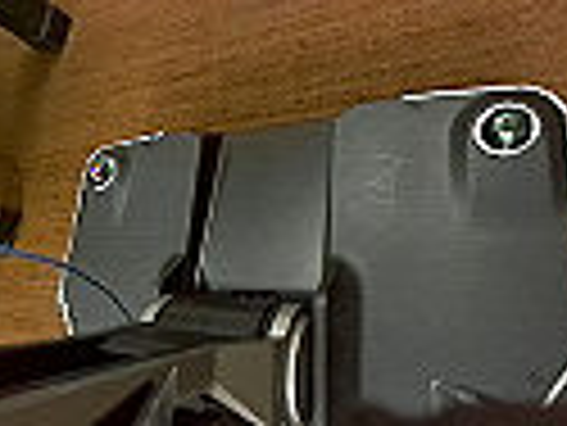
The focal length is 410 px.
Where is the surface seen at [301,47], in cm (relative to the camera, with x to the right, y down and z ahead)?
(3.4, -32.4, 80.6)

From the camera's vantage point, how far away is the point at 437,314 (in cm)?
41.3

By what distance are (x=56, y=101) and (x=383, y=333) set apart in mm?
1026

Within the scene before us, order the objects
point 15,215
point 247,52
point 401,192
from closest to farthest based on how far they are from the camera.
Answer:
point 401,192 → point 247,52 → point 15,215

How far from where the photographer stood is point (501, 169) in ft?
1.388

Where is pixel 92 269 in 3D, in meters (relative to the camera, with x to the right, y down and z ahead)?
(-0.286, 0.085, 0.594)

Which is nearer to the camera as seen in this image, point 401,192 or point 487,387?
point 487,387

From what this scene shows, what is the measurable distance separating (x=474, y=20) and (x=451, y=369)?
0.572 meters

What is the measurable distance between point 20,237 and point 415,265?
3.369 ft

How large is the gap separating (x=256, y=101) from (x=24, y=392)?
0.731m

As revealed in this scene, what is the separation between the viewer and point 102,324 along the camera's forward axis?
55.8 centimetres

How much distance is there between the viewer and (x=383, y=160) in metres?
0.469

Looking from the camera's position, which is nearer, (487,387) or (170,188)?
(487,387)

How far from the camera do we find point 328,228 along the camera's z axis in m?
0.473

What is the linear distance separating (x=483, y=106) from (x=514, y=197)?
0.099m

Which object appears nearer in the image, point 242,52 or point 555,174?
point 555,174

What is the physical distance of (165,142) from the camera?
1.962ft

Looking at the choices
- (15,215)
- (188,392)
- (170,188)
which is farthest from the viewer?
(15,215)

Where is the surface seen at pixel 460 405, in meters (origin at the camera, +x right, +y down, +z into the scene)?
(0.052, 0.057, 0.126)

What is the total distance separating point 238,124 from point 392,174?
0.453 meters

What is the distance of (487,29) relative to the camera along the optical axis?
68.9 cm

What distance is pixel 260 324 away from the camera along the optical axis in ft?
1.243

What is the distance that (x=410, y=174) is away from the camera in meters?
0.454
